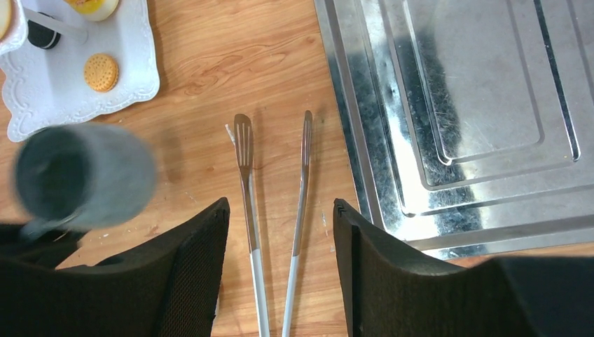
### Which is closer to the camera if you compare the point at <176, 213> and the point at <342, 83>?
Options: the point at <176, 213> | the point at <342, 83>
the point at <342, 83>

### Please tell me the depth of the point at <449, 14> as seen from the camera.
Options: 47.8 cm | 17.4 cm | 79.1 cm | 28.9 cm
28.9 cm

### What depth does the camera see the point at <133, 148> at?
Options: 12.1 cm | 58.5 cm | 26.6 cm
26.6 cm

### Between the point at <133, 148> and the point at <289, 67>, what's the distance?
Options: 4.0 cm | 17.8 cm | 8.4 cm | 37.6 cm
17.8 cm

### Compute the depth of the point at <180, 62> in camera coordinates.
Options: 36.5 cm | 11.4 cm | 65.1 cm | 20.4 cm
36.5 cm

